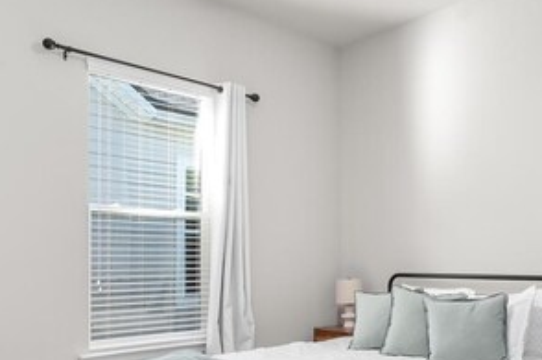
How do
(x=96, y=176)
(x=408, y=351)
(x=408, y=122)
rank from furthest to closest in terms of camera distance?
1. (x=408, y=122)
2. (x=96, y=176)
3. (x=408, y=351)

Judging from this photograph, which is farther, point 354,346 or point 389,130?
point 389,130

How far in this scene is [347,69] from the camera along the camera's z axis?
16.8 feet

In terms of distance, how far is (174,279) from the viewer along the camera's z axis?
408 centimetres

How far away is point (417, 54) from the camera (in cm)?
449

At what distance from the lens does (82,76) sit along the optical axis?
379cm

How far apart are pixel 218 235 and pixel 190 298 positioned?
51 cm

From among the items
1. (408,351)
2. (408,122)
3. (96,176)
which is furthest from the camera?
(408,122)

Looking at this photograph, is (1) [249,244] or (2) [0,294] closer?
(2) [0,294]

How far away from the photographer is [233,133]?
4266mm

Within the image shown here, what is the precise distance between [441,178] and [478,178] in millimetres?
324

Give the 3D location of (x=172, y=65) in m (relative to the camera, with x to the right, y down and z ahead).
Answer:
(-0.65, -0.76, 4.19)

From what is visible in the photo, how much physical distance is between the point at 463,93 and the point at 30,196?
9.63 feet

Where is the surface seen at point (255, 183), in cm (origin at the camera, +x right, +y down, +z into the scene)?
(-10, 5, 452)

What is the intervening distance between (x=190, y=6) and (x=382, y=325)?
2.63 m

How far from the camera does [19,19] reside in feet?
11.9

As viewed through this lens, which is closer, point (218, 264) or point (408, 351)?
point (408, 351)

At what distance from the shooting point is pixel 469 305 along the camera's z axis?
3011 millimetres

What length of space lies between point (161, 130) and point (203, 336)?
59.1 inches

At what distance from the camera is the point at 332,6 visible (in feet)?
14.5

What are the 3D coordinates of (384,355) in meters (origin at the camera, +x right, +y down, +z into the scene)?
(0.68, 1.05, 3.21)

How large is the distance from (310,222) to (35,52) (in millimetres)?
2317

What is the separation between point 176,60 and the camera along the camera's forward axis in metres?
4.22
